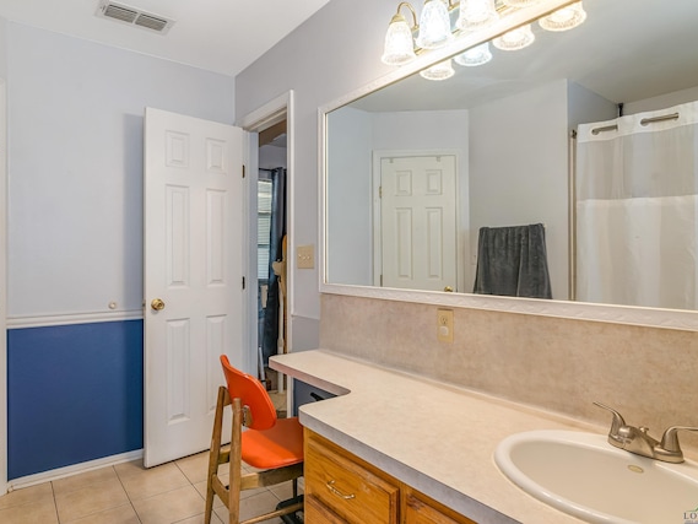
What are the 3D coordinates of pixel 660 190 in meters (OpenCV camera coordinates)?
(0.73, -0.17, 1.00)

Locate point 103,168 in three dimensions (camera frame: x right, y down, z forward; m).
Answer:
(-1.44, -0.55, 2.51)

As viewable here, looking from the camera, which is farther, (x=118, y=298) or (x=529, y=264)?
(x=118, y=298)

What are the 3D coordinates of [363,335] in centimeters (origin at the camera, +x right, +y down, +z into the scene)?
(6, 31, 183)

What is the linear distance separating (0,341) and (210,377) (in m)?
1.09

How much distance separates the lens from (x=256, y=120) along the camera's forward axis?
2.67 meters

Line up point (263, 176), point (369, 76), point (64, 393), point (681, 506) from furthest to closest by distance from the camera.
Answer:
point (263, 176) → point (64, 393) → point (369, 76) → point (681, 506)

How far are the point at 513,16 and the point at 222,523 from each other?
2.27m

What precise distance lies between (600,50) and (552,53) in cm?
13

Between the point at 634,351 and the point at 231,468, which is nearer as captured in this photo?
the point at 634,351

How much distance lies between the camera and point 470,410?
122 centimetres

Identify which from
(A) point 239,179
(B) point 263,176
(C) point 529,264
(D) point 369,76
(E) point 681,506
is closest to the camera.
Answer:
(E) point 681,506

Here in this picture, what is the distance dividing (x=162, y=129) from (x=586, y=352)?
2.41 metres

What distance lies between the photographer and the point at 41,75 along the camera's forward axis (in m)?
2.33

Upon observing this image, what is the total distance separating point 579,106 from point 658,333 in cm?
63

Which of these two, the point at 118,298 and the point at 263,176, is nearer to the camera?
the point at 118,298

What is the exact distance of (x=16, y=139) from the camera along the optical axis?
88.9 inches

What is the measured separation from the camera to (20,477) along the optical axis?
7.40ft

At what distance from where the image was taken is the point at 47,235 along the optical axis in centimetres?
234

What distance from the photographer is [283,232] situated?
4.19 meters

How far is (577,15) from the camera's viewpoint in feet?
3.78

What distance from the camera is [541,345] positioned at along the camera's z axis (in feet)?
3.97

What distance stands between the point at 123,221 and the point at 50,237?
0.38 meters
